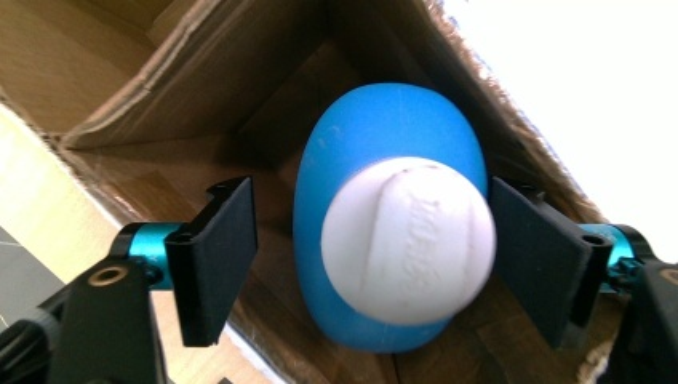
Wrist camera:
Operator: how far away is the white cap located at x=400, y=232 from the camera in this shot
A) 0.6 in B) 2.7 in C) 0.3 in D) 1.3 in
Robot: B
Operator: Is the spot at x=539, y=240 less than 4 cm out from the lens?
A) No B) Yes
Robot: A
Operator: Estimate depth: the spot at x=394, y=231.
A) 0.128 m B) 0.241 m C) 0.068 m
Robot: C
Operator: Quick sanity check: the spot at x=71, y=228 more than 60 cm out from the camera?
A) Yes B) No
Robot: B
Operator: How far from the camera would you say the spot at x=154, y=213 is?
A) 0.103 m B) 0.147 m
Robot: A
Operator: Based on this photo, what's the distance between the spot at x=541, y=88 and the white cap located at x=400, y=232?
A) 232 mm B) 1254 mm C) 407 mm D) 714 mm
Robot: A
